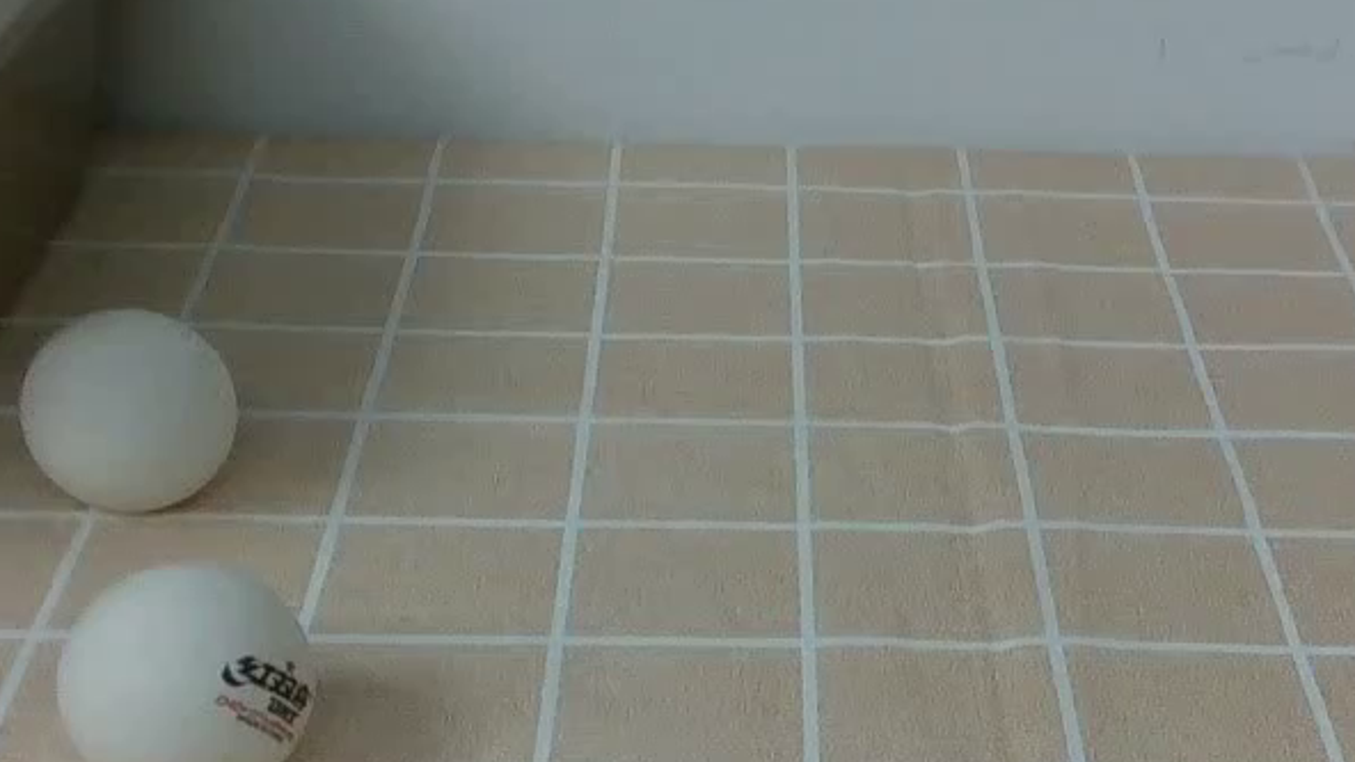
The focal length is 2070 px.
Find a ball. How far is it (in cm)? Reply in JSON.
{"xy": [127, 385], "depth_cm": 40.1}
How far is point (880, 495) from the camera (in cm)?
44.0
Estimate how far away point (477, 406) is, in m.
0.463
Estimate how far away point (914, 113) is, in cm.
58.5
